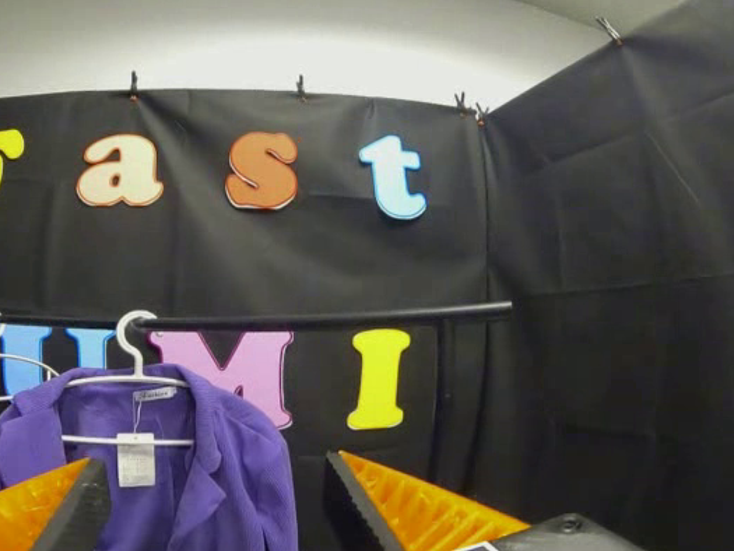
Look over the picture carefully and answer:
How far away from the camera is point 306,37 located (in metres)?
1.70

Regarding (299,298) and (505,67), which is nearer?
(299,298)

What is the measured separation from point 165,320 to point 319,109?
1.02 meters

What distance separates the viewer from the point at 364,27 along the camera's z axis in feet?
6.03

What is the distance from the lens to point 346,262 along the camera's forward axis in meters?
1.14

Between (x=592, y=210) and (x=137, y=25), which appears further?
(x=137, y=25)

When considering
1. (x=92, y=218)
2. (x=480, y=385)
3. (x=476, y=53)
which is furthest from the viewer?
(x=476, y=53)

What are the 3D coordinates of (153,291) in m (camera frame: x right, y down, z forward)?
(-0.492, 0.047, 0.951)

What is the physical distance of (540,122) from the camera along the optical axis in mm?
1289

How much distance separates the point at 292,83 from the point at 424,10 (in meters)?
1.33

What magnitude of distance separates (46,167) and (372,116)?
0.97m

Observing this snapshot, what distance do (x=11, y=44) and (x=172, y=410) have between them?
188.8 centimetres

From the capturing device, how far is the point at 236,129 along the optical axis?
1.14 meters

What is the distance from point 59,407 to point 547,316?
1.11 metres

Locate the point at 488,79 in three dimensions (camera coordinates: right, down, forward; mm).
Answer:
(708, -1094, 2065)

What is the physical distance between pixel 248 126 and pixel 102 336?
29.47 inches

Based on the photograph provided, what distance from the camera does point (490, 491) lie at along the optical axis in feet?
3.58

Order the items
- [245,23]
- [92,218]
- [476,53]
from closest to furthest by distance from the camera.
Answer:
1. [92,218]
2. [245,23]
3. [476,53]

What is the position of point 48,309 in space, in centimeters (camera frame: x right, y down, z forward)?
(-72.0, 10.1, 83.4)

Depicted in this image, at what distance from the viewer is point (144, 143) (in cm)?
102.3

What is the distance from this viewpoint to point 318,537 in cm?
96.8

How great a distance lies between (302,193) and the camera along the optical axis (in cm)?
115.2

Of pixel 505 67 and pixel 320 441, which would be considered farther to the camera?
pixel 505 67
